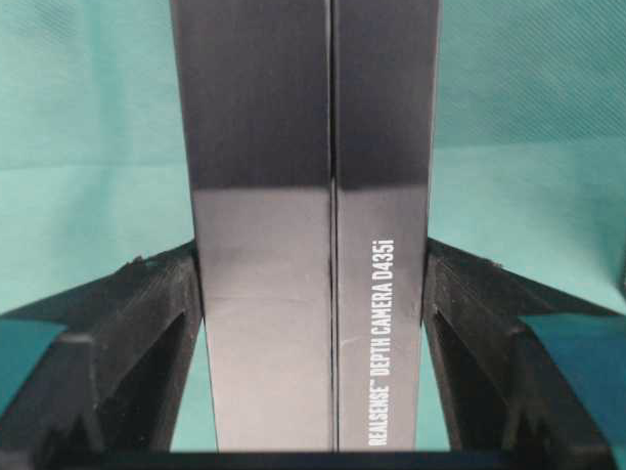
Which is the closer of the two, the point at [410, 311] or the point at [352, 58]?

point at [352, 58]

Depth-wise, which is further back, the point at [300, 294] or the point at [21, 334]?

point at [300, 294]

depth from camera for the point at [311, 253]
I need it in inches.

5.6

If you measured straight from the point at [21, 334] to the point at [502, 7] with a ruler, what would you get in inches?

7.2

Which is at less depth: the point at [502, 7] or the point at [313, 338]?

point at [313, 338]

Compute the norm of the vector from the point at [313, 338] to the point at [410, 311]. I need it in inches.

0.9

